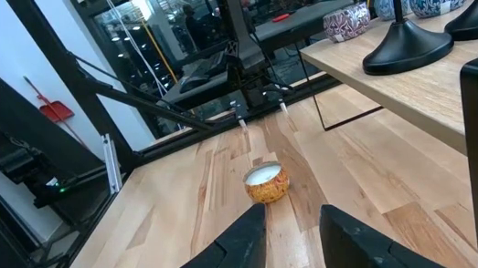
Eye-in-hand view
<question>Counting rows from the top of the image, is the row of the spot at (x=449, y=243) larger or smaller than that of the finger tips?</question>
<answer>larger</answer>
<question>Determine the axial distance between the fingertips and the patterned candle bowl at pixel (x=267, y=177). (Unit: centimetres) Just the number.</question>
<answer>27.2</answer>
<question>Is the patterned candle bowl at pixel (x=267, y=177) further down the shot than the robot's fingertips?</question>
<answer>no</answer>
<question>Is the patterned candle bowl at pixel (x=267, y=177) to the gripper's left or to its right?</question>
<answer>left</answer>
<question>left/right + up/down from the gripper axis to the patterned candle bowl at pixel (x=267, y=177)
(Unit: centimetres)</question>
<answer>left: 1.5, down: 9.9</answer>
